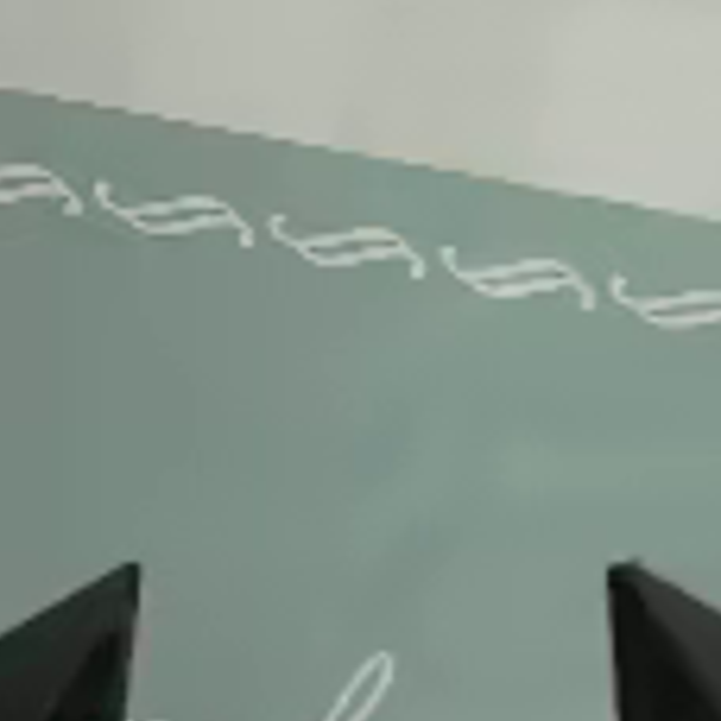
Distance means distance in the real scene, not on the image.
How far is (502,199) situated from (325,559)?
8.9 cm

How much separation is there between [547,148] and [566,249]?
22mm

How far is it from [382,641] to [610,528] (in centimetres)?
5.7

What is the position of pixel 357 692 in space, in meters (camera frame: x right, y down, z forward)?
(-0.001, 0.076, 0.332)

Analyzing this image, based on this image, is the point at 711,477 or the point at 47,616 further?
the point at 711,477

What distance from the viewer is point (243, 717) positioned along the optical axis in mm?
335

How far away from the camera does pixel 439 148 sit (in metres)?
0.29

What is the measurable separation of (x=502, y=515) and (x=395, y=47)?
0.342 feet

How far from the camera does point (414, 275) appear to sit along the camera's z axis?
0.30m

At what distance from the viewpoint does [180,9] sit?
0.29 metres

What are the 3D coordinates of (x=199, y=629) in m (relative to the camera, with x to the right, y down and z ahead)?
(-0.036, 0.061, 0.329)

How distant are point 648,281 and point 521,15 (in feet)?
0.20

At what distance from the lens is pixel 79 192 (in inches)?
11.78

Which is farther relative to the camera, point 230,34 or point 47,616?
point 230,34

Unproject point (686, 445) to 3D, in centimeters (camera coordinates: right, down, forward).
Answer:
(7.0, 1.8, 31.3)

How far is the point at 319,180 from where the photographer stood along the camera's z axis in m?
0.30

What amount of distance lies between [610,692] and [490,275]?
4.00 inches

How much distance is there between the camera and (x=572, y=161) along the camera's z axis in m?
0.30

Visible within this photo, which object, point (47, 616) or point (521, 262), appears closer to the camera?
point (47, 616)

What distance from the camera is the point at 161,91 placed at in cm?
29.2

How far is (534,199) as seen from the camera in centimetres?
29.8
